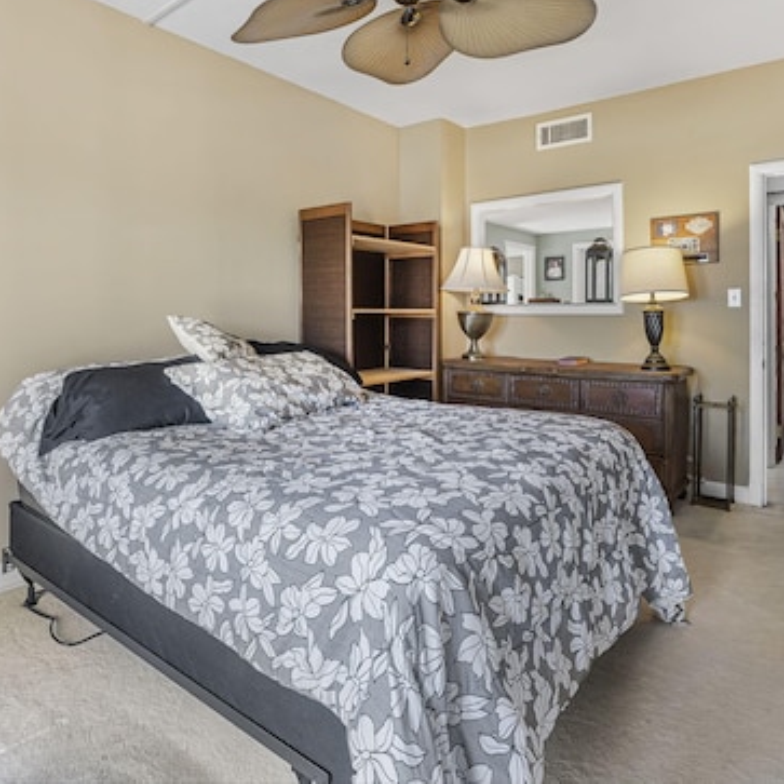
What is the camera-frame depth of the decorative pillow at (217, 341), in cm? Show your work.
Edges: (167, 316), (254, 357)
True span parallel to the image plane: about 43.2 cm
Apparent span = sqrt((254 - 167)^2 + (357 - 316)^2) = 96 px
Focal length: about 620 px
Depth = focal length * true span / apparent span = 620 * 43.2 / 96 = 279.0 cm
